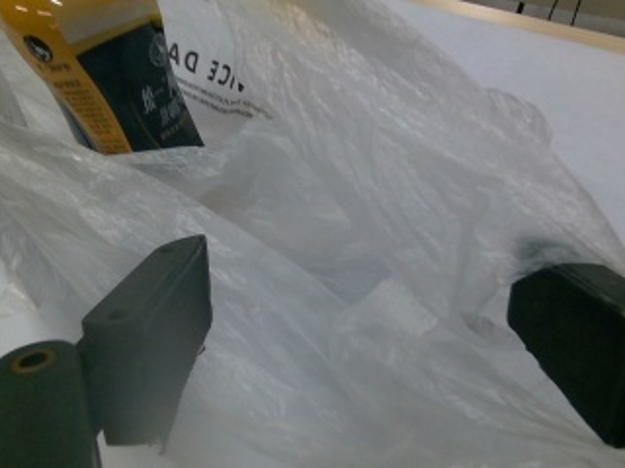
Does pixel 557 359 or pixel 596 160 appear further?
pixel 596 160

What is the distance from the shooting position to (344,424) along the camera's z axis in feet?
0.548

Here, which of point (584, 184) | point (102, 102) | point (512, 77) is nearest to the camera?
point (102, 102)

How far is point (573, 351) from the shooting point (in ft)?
0.258

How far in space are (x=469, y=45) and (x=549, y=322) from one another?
327 mm

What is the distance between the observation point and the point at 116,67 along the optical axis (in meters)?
0.173

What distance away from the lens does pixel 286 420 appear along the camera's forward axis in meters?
0.170

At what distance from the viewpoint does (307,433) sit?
16.7cm

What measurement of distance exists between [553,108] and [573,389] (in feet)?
0.844

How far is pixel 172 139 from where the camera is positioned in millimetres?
210

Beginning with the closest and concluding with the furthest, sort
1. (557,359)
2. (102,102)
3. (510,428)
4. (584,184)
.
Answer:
(557,359) → (510,428) → (102,102) → (584,184)

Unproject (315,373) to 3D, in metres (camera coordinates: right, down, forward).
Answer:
(0.001, 0.058, 0.177)

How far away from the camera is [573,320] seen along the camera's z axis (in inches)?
3.08

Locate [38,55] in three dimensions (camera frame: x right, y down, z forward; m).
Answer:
(-0.105, -0.069, 0.164)

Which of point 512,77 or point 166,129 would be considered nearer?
point 166,129

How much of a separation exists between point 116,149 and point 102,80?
0.123 feet

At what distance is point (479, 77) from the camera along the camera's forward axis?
0.316 metres

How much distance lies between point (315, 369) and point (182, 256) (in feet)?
0.354

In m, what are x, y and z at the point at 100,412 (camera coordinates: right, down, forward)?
(-0.034, 0.028, 0.068)

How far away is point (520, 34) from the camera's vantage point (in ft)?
1.153

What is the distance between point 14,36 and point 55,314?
129mm
